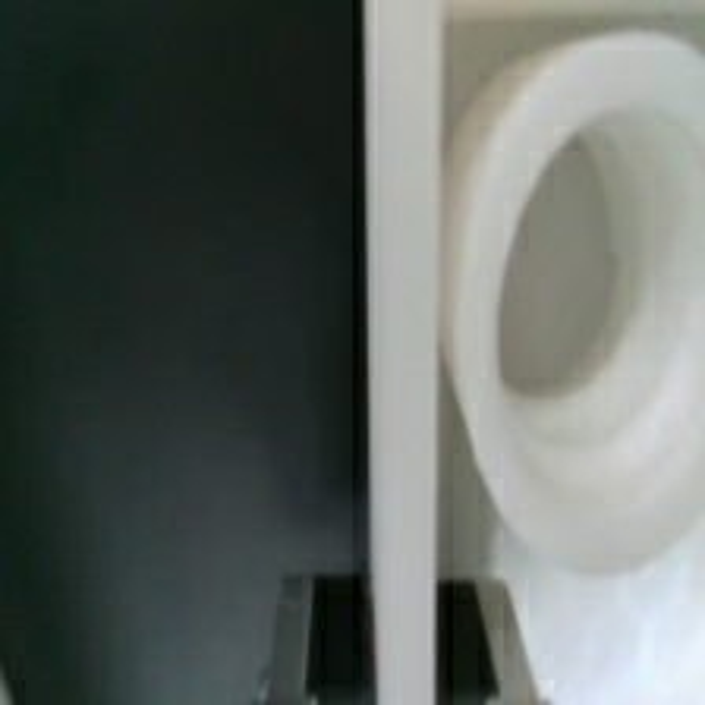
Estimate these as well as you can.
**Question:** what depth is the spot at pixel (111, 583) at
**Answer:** 10.9cm

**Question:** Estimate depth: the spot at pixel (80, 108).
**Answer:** 9.4cm

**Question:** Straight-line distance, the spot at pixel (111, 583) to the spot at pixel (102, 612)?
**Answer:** 0.5cm

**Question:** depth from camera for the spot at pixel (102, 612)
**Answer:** 11.0cm

